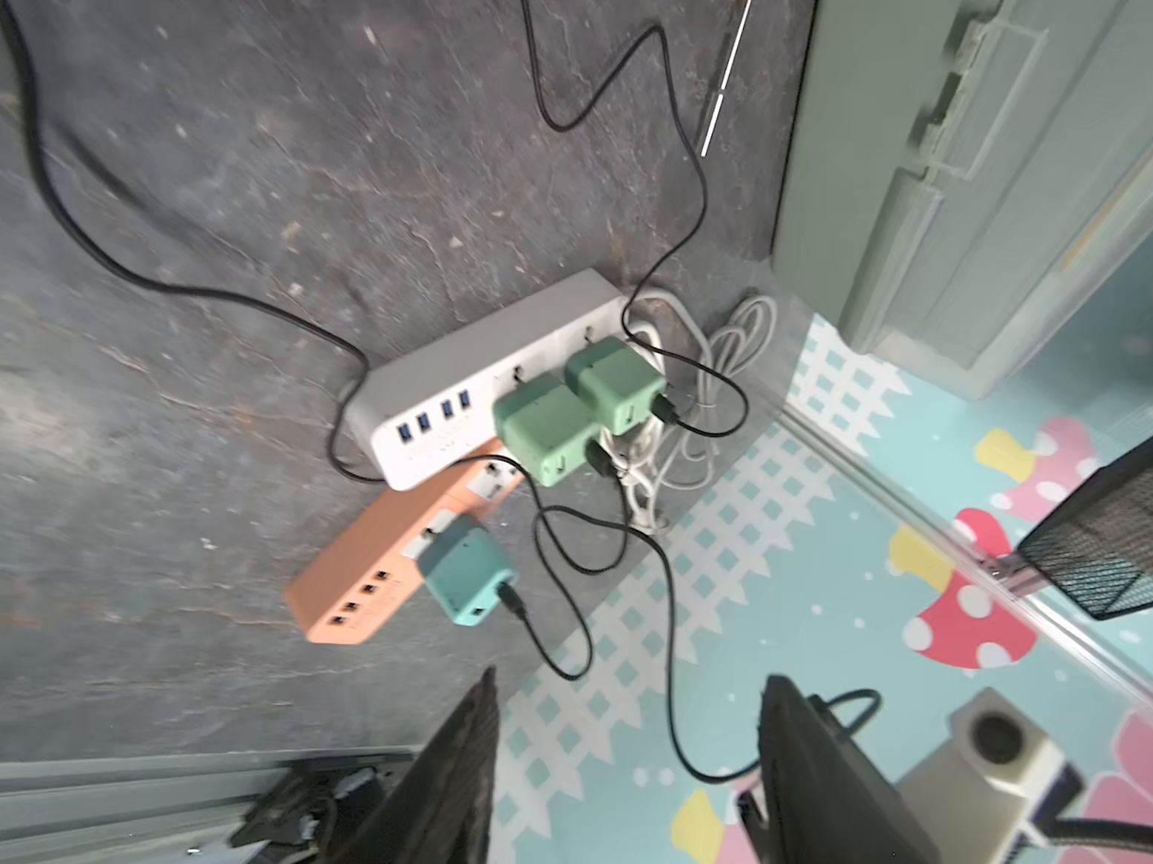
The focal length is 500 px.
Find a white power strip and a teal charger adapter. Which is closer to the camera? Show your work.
White power strip: pixel (421, 408), depth ≈ 22.7 cm
Teal charger adapter: pixel (465, 565), depth ≈ 28.2 cm
Depths: 22.7 < 28.2
Closer to the camera: white power strip
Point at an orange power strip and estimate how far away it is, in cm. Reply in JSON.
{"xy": [347, 593], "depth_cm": 26.7}
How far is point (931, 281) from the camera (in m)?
0.355
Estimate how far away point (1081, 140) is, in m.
0.253
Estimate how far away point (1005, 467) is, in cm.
67.3
